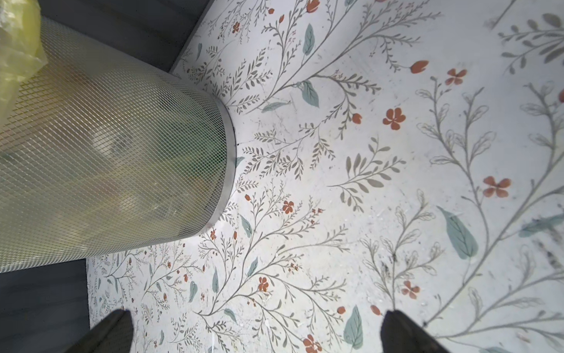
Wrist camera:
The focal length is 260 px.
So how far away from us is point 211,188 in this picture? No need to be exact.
315 mm
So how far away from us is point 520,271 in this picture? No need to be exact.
170 mm
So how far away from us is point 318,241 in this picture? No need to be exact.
255 mm
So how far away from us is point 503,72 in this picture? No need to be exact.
181 mm
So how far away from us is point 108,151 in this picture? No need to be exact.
221 mm
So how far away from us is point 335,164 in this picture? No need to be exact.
250 mm
